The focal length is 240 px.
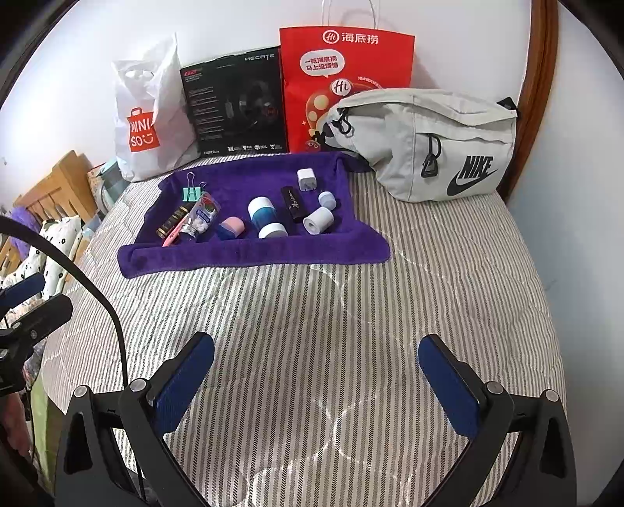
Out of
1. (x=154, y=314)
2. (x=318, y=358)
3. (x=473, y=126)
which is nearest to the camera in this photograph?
(x=318, y=358)

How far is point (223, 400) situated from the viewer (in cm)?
20.5

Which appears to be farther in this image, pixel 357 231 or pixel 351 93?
pixel 351 93

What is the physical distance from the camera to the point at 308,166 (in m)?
0.404

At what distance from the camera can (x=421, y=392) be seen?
8.09 inches

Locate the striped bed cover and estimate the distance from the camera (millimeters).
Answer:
(312, 331), 252 millimeters

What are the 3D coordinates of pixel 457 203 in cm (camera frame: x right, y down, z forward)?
(25.8, -11.4, 37.6)

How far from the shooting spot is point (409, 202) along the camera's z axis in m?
0.373

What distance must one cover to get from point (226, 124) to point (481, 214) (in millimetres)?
536

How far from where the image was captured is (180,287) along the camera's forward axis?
28.8cm

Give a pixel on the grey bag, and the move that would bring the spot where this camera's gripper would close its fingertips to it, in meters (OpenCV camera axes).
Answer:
[429,144], offset (0.158, -0.208, 0.152)

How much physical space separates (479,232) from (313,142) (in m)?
0.348

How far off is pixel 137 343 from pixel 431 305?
37.8cm

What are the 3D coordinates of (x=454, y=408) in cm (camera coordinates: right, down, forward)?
(5.3, 5.5, 6.9)

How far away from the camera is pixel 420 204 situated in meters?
0.371

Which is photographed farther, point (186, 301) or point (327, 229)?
point (327, 229)

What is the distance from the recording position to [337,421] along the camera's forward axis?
19.5 centimetres

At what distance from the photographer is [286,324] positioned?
0.257m

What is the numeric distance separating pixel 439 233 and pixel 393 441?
0.292 m
